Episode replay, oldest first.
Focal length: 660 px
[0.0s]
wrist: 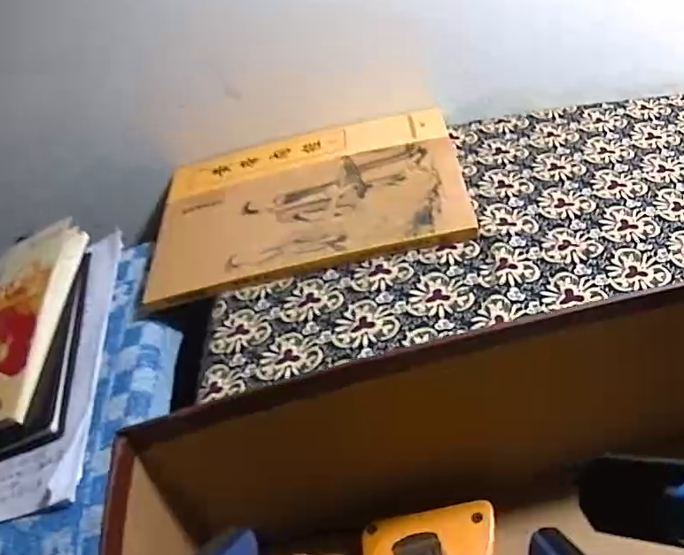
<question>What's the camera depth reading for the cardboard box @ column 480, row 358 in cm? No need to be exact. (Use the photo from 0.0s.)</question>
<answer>Approx. 25 centimetres.</answer>
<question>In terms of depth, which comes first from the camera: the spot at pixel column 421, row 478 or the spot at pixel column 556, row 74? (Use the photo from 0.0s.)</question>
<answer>The spot at pixel column 421, row 478.</answer>
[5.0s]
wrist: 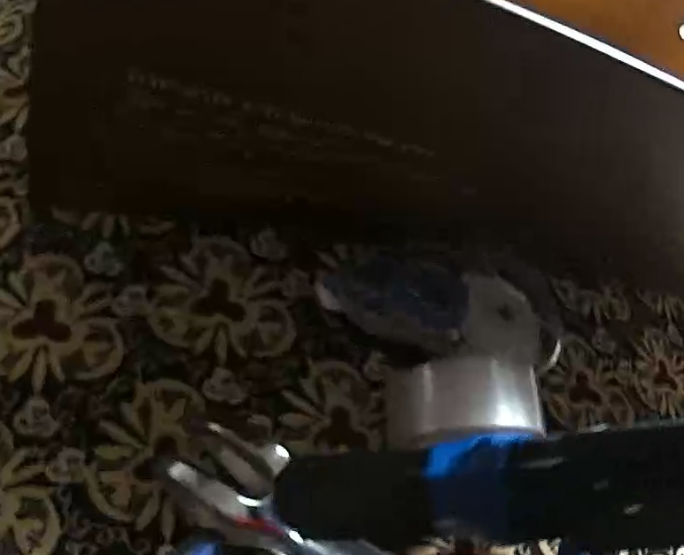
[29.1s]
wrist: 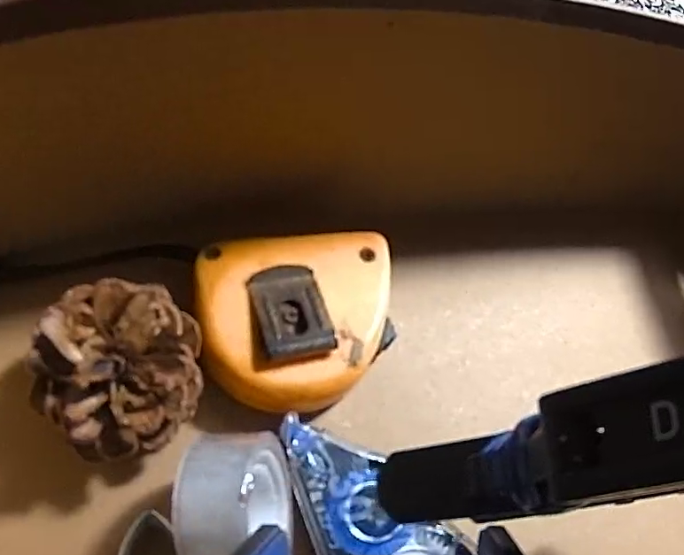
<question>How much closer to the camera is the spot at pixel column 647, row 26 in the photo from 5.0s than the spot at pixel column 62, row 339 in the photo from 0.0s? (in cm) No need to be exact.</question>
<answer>13 centimetres.</answer>
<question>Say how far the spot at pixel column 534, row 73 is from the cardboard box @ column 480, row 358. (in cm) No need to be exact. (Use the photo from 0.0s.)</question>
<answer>Approx. 39 centimetres.</answer>
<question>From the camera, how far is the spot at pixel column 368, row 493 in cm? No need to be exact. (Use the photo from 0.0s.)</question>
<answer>Approx. 30 centimetres.</answer>
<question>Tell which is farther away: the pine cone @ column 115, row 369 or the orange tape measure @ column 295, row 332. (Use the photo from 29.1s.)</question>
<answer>The orange tape measure.</answer>
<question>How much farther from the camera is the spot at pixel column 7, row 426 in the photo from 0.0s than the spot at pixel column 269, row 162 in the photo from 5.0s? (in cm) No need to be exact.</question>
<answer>27 centimetres.</answer>
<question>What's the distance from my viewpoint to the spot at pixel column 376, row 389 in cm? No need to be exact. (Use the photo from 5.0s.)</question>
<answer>Approx. 19 centimetres.</answer>
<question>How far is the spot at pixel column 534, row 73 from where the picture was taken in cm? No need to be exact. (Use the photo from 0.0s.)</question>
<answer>Approx. 56 centimetres.</answer>
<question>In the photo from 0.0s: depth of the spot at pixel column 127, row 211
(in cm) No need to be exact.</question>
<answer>Approx. 63 centimetres.</answer>
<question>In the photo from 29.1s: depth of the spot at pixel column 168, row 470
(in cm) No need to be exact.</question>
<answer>Approx. 19 centimetres.</answer>
